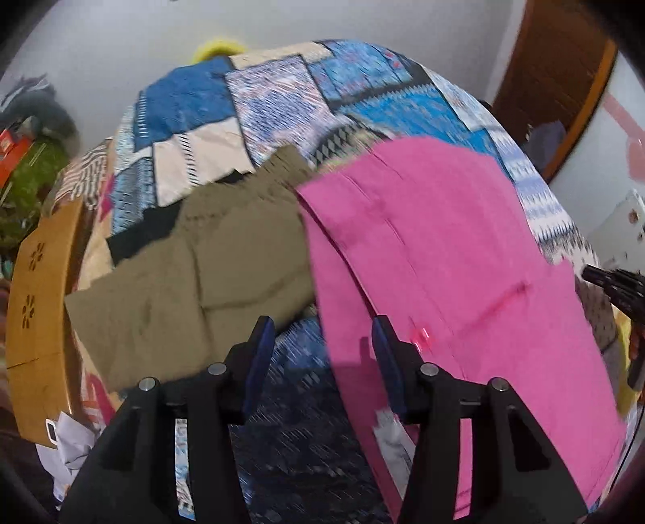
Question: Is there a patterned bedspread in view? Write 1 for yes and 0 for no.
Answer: 1

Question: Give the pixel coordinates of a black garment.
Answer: 141,233

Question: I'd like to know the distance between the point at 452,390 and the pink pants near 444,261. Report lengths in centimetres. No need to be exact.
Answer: The distance is about 12 centimetres.

